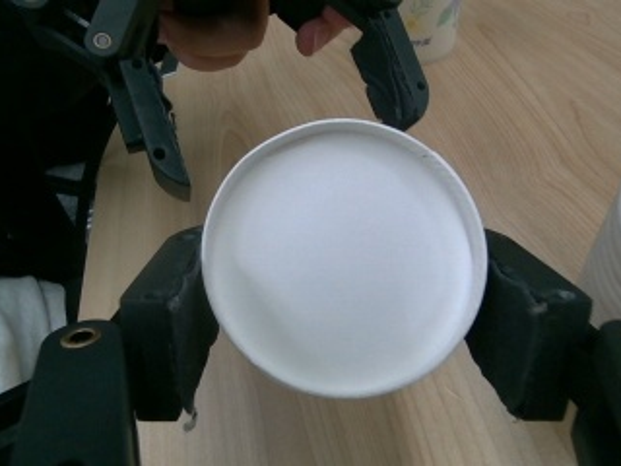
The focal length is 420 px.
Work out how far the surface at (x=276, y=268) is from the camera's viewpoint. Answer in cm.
The surface at (x=276, y=268) sits about 8.1 cm away.
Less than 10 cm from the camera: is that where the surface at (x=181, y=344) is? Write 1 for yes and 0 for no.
1
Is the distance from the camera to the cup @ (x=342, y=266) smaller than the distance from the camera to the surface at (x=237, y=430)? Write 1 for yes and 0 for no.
1
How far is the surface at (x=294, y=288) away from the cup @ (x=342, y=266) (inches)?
My estimate is 0.4 in.
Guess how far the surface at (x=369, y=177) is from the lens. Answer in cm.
Approximately 8.3 cm.
